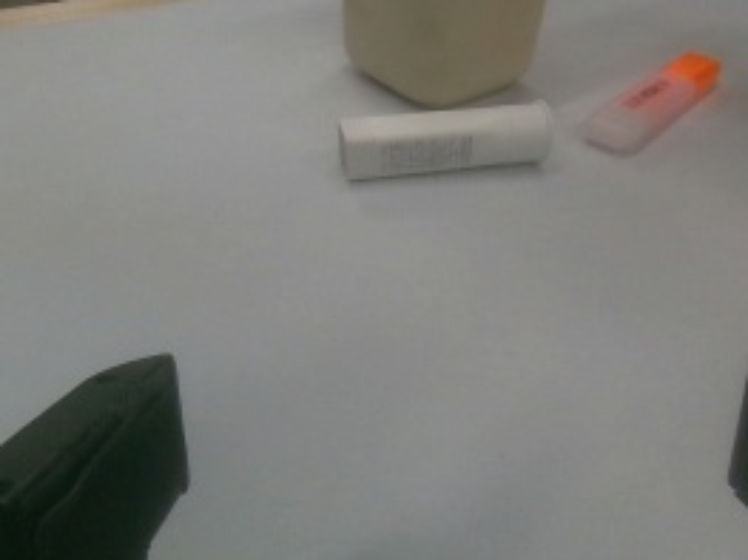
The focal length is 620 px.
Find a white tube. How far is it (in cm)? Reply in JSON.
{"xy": [470, 137], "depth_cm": 25.2}
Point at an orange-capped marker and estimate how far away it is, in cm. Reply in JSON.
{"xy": [635, 117], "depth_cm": 28.5}
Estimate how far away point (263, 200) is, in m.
0.243
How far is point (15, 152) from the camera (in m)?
0.256
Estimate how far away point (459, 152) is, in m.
0.255
